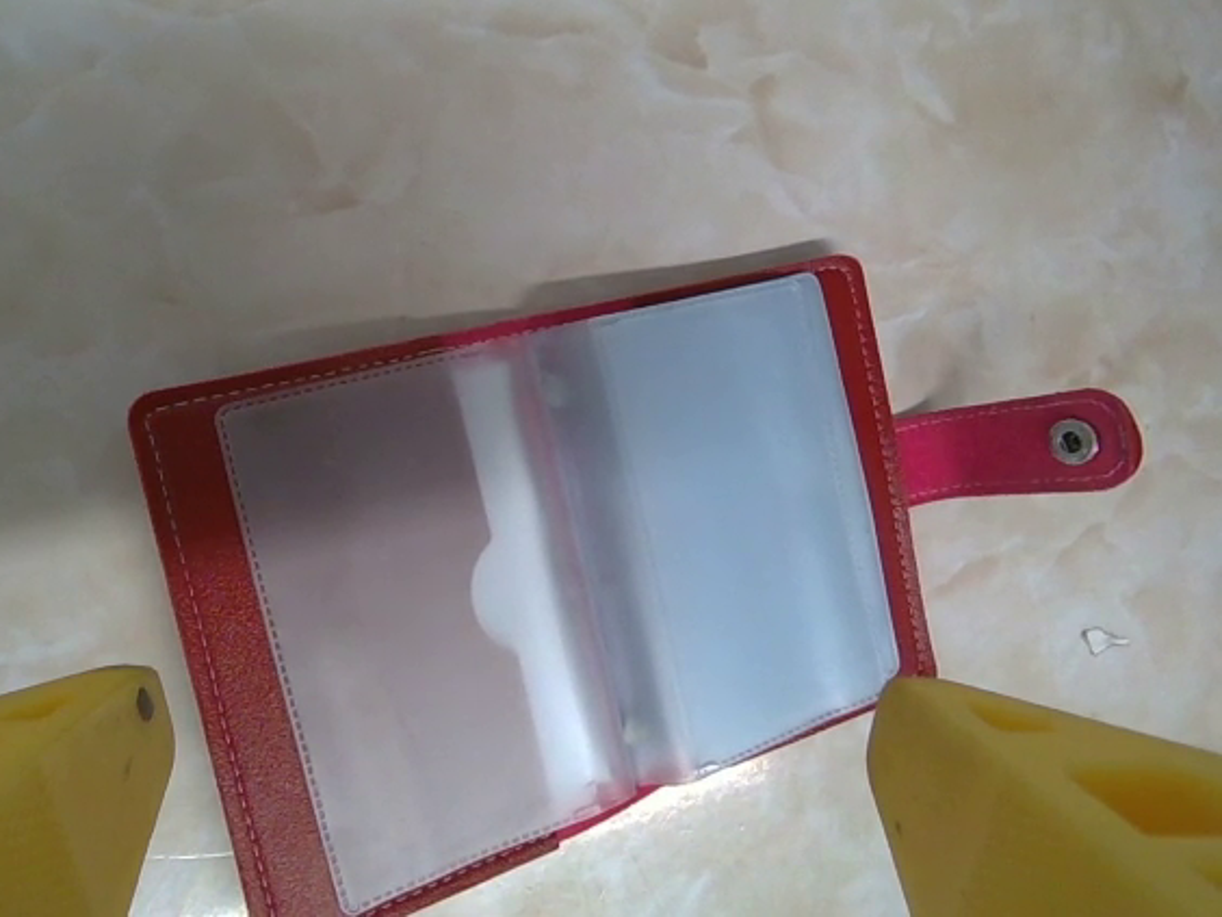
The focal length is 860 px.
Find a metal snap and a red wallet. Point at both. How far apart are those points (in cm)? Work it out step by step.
Metal snap: pixel (1075, 445), depth ≈ 17.9 cm
Red wallet: pixel (512, 579), depth ≈ 16.7 cm
Offset across the image ≈ 12.2 cm
Depth offset = 17.9 − 16.7 = 1.2 cm
Straight-line distance = √(offset across the image² + depth offset²) = √(12.2² + 1.2²) = 12.3 cm
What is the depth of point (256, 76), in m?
0.163
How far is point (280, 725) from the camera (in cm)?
15.0
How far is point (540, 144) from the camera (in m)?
0.180
